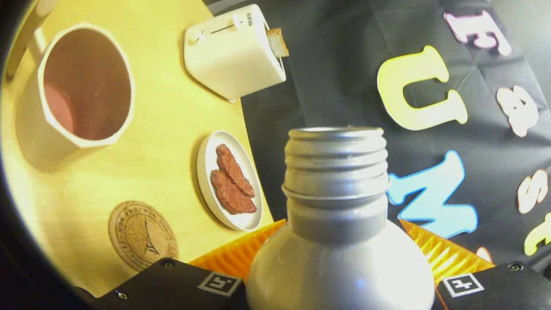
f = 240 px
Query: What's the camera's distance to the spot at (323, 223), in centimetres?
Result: roughly 7.6 centimetres
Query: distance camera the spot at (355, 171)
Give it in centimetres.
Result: roughly 7.2 centimetres
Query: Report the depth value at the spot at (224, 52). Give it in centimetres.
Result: roughly 40.9 centimetres
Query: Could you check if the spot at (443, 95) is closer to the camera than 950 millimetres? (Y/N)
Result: Y
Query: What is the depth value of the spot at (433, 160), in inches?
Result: roughly 23.6 inches
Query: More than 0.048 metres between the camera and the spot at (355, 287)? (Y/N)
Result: Y
